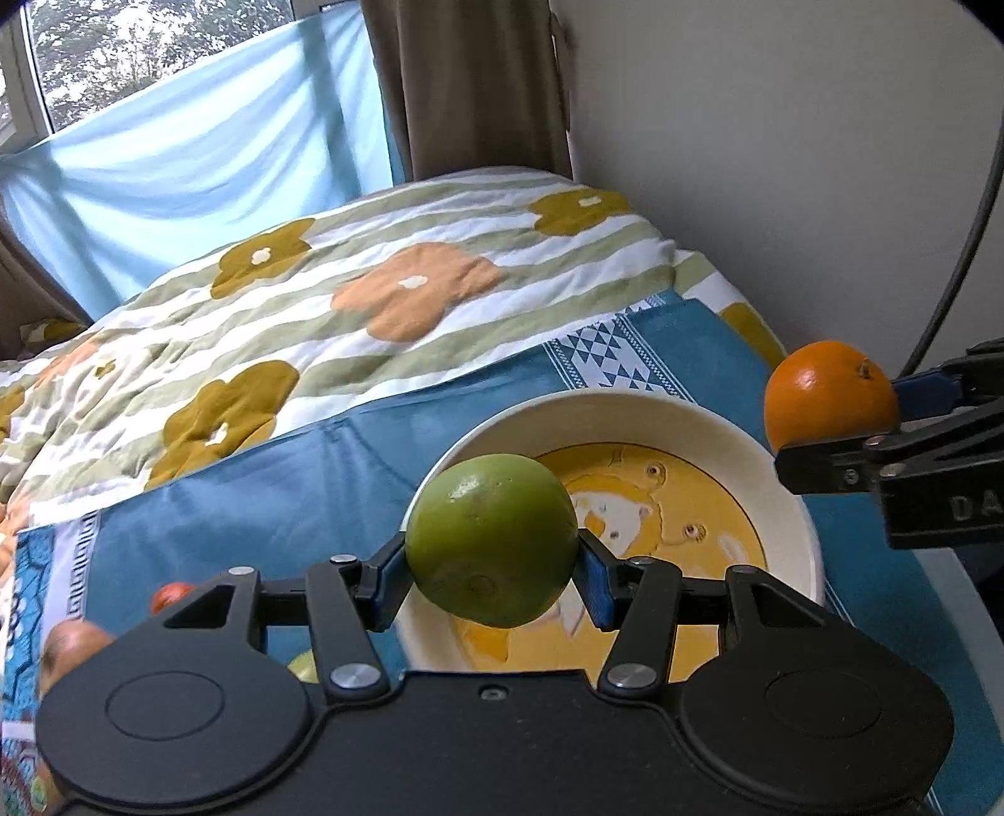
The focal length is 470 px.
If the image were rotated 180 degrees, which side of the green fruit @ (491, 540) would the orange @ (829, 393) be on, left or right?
Left

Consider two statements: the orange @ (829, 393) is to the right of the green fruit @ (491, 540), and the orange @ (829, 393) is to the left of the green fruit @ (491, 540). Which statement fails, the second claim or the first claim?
The second claim

